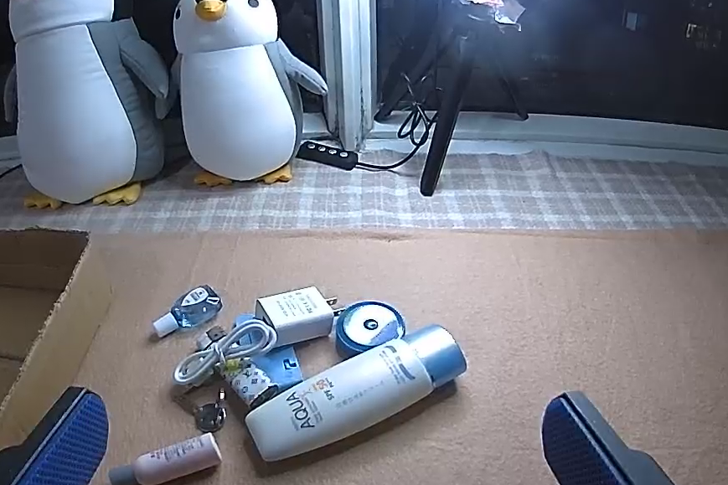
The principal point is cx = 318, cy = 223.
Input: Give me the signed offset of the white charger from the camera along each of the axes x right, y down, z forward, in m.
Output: [-0.019, 0.051, 0.359]
